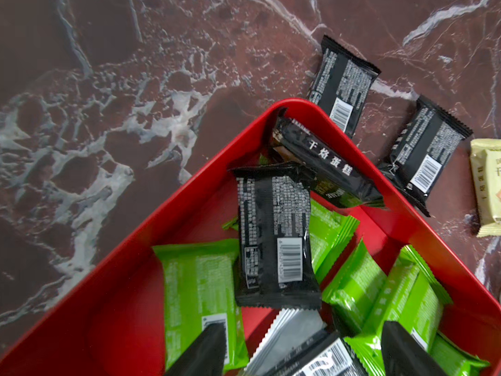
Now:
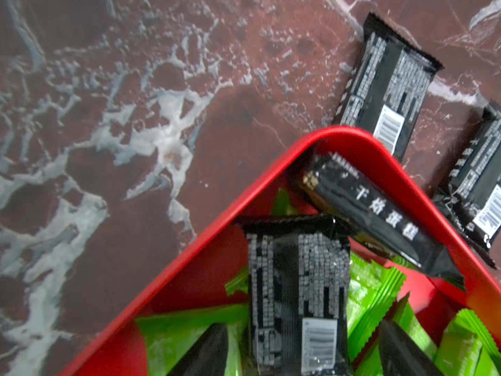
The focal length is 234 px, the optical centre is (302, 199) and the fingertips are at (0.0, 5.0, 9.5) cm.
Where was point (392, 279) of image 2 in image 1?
[349, 224]
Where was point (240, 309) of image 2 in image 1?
[233, 241]
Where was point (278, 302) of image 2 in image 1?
[259, 227]
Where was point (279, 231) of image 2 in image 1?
[259, 176]
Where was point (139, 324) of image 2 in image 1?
[157, 252]
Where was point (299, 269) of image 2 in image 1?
[273, 200]
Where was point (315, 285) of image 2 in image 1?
[285, 212]
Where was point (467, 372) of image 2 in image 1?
[405, 286]
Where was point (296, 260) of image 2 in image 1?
[271, 194]
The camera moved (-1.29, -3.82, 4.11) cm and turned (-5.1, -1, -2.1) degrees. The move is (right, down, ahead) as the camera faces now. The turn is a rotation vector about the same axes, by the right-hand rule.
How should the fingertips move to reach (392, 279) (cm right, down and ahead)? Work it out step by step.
In image 1: (349, 224)
Lens distortion: small
Without the rotation = (349, 224) rotated by (5.1, 1, 2.1) degrees = (352, 205)
Disparity in y = 205 - 279 = -74 px
Pixels from centre = 205 - 199 = 6 px
Depth = (focal length * move down - pixels from centre * move ahead) / disparity = (234 * (-3.82) - 6 * 4.11) / (-74) = (-893.88 - 24.66) / (-74) = -918.54 / (-74) = 12.4 cm
Right of the camera: about 4.8 cm
Down from the camera: about 4.0 cm
Offset = (right, down, depth) - fingertips = (4.8, 4.0, 12.4) - (0.0, 5.0, 9.5) = (4.8, -1.0, 2.9) cm
Is that point where the fingertips would close? no
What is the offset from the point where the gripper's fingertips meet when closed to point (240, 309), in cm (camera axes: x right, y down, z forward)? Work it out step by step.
In image 1: (233, 241)
Lens distortion: small
Without the rotation = (233, 241) rotated by (5.1, 1, 2.1) degrees = (237, 217)
Disparity in y = 217 - 309 = -92 px
Pixels from centre = 217 - 199 = 18 px
Depth = (focal length * move down - pixels from centre * move ahead) / disparity = (234 * (-3.82) - 18 * 4.11) / (-92) = (-893.88 - 73.98) / (-92) = -967.86 / (-92) = 10.5 cm
Right of the camera: about -2.8 cm
Down from the camera: about 4.6 cm
Offset = (right, down, depth) - fingertips = (-2.8, 4.6, 10.5) - (0.0, 5.0, 9.5) = (-2.8, -0.4, 1.0) cm
Is that point where the fingertips would close? maybe
